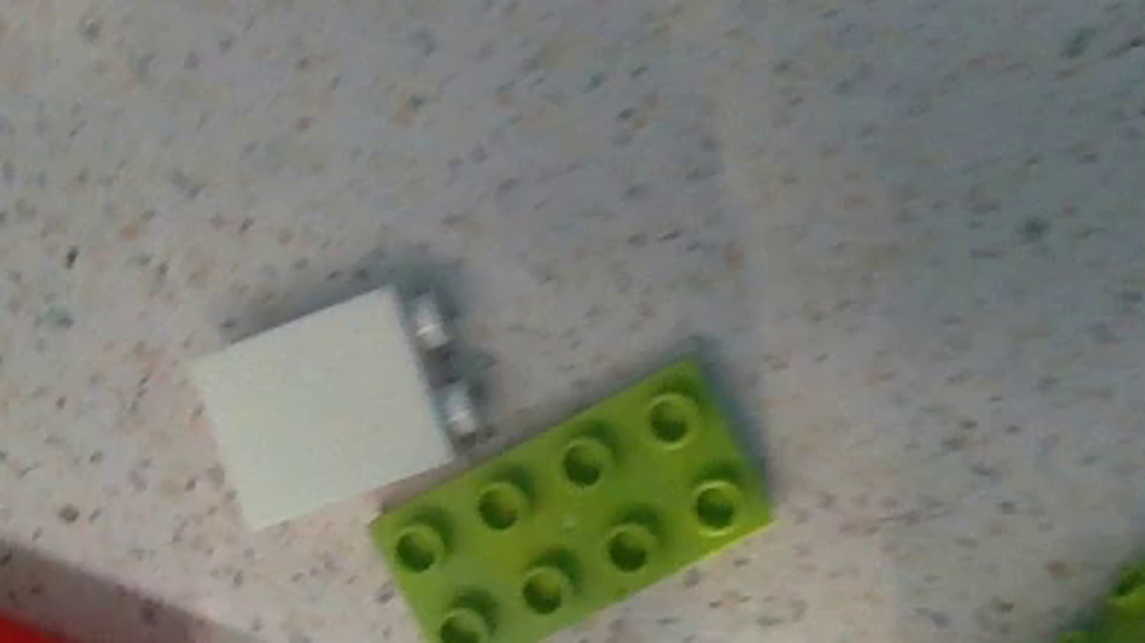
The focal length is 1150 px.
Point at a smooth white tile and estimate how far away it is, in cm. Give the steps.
Position in the image: (325, 407)
Endpoints: (217, 445), (460, 360)
Size in the image = sqrt((460 - 217)^2 + (445 - 360)^2) = 257 px
True size ≈ 4.4 cm
Distance = focal length * true size / size in the image = 1150 * 4.4 / 257 = 19.7 cm
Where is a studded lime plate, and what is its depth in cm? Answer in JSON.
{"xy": [573, 518], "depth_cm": 19.4}
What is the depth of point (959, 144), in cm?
19.4
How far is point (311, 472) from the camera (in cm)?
19.4
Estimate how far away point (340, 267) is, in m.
0.207
